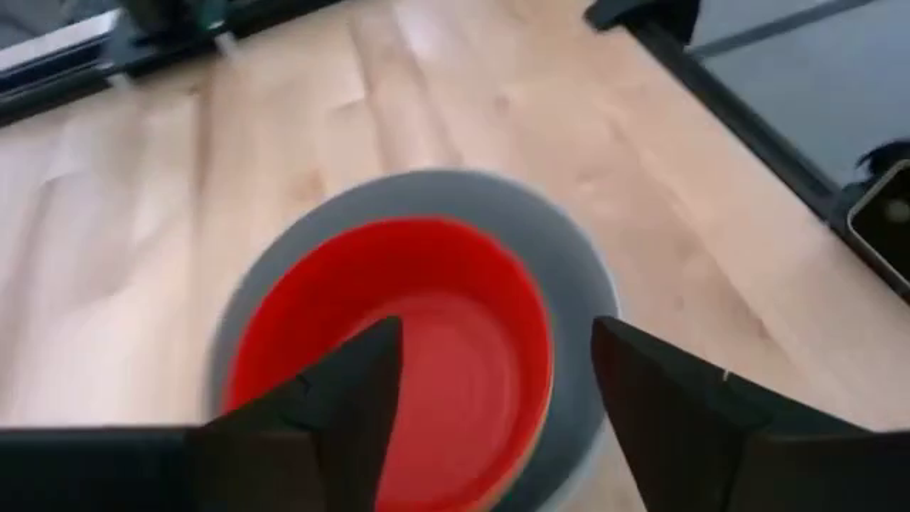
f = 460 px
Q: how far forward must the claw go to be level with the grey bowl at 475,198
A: About 100 mm
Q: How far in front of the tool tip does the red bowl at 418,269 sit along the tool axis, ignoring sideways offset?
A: About 92 mm
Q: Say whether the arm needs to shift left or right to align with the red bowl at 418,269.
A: Left
